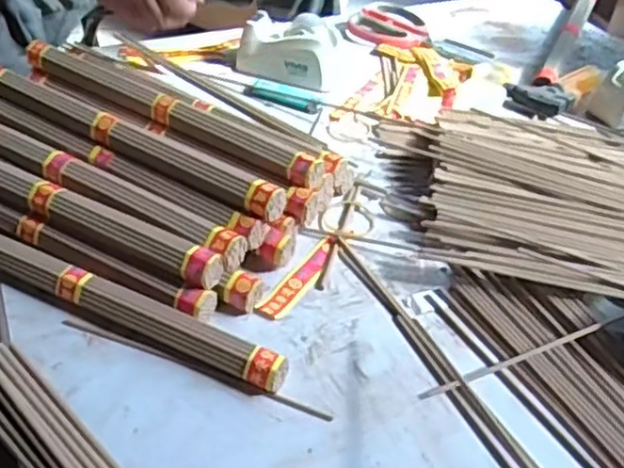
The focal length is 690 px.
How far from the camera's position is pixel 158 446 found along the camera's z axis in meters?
0.421

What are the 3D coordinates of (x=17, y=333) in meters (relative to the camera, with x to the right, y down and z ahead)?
(-0.206, 0.070, 0.476)

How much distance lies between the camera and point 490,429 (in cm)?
45.2

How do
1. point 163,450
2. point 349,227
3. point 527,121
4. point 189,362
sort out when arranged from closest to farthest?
point 163,450 → point 189,362 → point 349,227 → point 527,121

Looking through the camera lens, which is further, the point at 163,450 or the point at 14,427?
the point at 163,450

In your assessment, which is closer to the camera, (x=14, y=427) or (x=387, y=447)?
(x=14, y=427)

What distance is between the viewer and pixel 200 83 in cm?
74.1

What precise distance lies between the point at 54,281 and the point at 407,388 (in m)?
0.259

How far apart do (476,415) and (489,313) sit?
9.2 centimetres

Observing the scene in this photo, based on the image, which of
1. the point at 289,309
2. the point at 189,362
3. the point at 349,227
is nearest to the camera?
the point at 189,362

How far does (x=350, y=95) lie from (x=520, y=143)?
7.73 inches

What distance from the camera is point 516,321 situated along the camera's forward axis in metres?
0.518

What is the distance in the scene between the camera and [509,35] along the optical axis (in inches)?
35.51

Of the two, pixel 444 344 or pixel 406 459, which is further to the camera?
pixel 444 344

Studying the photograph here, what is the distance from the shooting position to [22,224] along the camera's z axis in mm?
522

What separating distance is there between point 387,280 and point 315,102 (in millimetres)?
253

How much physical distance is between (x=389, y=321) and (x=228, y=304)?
0.119m

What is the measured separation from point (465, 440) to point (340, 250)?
0.183 metres

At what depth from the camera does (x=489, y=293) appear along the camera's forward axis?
53.9 cm

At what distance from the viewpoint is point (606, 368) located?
489 mm

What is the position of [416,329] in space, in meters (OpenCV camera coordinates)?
(0.076, 0.069, 0.508)

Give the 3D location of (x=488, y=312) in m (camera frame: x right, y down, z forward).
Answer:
(0.132, 0.059, 0.524)

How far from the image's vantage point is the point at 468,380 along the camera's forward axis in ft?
1.572
